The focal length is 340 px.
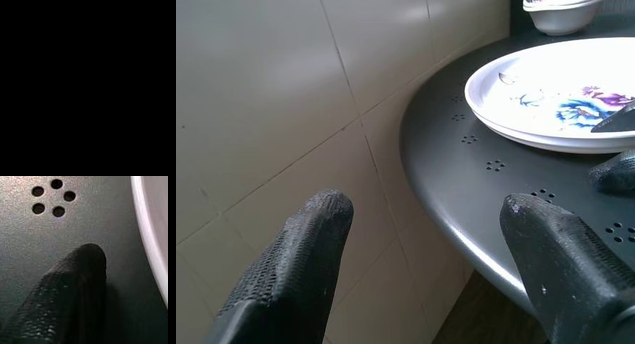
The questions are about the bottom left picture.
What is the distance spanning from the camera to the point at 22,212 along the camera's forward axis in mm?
128

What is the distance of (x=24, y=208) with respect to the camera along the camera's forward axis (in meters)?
0.128

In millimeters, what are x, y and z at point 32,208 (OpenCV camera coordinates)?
(-18, -19, 128)

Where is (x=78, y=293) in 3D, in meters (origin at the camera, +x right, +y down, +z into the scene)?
(-0.001, 0.007, 0.075)

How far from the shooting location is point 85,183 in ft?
0.427

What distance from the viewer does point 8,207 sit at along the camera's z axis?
0.129 metres

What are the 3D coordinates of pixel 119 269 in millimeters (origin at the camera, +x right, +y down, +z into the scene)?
(12, 3, 117)

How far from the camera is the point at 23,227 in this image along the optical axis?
0.125m

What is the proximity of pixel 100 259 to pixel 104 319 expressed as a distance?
0.065ft

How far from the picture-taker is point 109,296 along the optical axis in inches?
4.51

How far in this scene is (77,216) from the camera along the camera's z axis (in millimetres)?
125

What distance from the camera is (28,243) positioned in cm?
12.2

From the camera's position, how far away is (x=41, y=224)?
0.125m

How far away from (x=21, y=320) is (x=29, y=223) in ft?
0.202
